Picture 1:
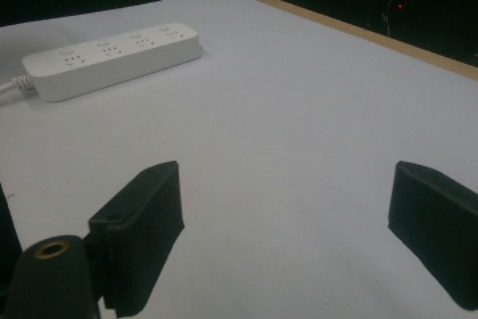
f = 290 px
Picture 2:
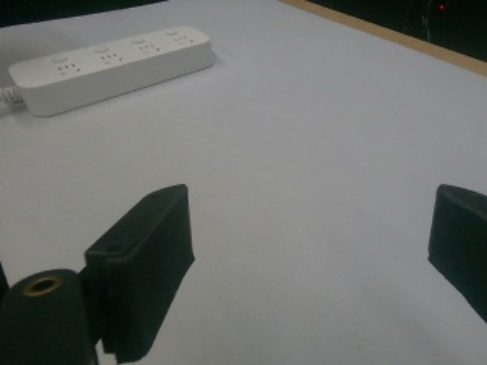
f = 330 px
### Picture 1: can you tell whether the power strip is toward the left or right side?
Left

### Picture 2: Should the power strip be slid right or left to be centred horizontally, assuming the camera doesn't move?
Right

